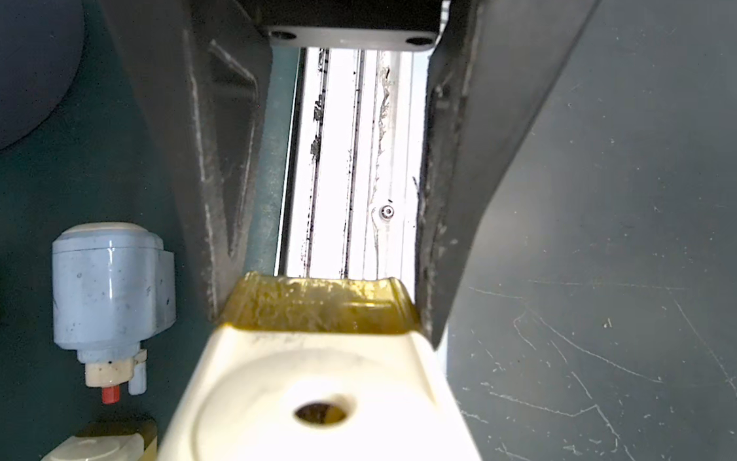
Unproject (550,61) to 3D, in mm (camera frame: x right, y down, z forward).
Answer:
(30, -27, 79)

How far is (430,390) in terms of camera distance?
0.231 feet

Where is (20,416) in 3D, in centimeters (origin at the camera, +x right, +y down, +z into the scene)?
(-23.8, 11.9, 27.5)

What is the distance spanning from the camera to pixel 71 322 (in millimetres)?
217

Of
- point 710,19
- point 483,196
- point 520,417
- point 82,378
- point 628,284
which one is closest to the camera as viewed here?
point 483,196

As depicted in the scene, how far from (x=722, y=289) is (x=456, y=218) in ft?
1.366

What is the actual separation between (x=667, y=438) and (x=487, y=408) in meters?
0.146

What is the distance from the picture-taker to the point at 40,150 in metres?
0.297

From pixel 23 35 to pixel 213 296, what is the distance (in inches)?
9.79

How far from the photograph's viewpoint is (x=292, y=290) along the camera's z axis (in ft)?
0.297

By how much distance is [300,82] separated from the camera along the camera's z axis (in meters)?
0.350

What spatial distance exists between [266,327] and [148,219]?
0.899 ft

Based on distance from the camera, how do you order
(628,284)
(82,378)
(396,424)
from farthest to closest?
(628,284) > (82,378) > (396,424)

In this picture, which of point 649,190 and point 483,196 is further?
point 649,190

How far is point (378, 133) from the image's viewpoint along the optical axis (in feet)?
1.169

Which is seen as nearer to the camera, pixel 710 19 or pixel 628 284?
pixel 628 284

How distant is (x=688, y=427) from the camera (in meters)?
0.382

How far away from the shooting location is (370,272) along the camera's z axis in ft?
1.119

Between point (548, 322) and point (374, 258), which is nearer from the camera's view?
point (374, 258)

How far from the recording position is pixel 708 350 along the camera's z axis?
15.54 inches

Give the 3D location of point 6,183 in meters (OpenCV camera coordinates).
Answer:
(-0.265, -0.032, 0.289)

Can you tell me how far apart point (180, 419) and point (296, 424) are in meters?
0.018

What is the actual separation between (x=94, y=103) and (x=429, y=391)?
0.344 meters
